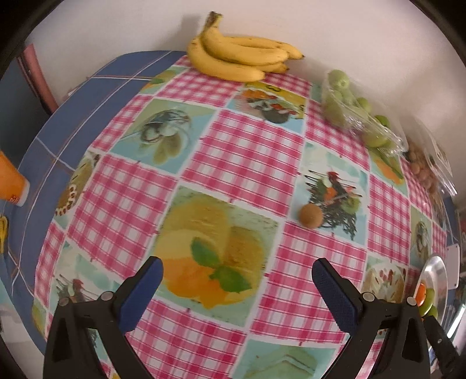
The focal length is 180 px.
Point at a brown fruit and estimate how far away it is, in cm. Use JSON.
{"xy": [311, 216], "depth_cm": 16.8}
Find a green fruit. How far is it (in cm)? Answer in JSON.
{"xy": [338, 80], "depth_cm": 21.7}
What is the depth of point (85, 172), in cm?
17.9
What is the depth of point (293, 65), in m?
0.281
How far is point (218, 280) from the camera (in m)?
0.157
